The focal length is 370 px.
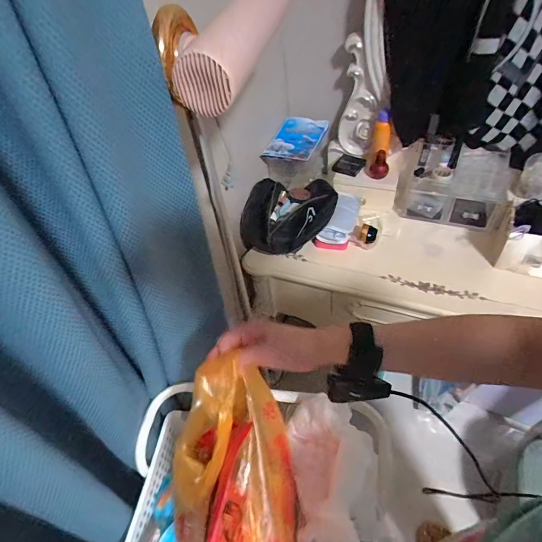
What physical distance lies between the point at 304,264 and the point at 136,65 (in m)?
0.652

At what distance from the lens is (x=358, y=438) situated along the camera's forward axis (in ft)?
1.805

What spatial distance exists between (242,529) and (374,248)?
766 millimetres

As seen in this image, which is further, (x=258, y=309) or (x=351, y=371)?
(x=258, y=309)

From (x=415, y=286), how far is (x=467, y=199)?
0.877 ft

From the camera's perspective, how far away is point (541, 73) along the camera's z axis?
2.570 ft

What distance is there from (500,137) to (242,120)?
2.481ft

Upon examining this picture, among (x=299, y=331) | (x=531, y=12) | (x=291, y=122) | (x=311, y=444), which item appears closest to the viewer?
(x=299, y=331)

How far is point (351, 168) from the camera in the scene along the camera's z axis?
1058 mm

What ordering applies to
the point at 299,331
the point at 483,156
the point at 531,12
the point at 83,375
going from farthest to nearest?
the point at 483,156
the point at 531,12
the point at 83,375
the point at 299,331

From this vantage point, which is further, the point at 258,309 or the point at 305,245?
the point at 258,309

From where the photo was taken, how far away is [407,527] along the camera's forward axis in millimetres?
1194

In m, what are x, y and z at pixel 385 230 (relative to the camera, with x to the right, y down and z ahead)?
(0.313, -0.110, 1.004)

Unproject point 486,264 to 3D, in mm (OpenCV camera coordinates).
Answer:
(565, -17, 963)

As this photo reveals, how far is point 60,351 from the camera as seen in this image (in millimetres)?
493

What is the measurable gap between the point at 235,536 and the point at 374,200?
88.7cm

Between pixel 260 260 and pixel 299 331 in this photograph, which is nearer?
pixel 299 331

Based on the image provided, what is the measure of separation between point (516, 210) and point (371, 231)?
33.4cm

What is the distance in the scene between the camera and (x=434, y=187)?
0.952m

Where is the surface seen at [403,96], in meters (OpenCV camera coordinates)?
(0.339, -0.447, 0.938)

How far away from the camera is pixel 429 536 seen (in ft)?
3.574

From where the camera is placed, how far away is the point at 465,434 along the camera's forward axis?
1.269 meters

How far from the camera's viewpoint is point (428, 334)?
0.405 metres
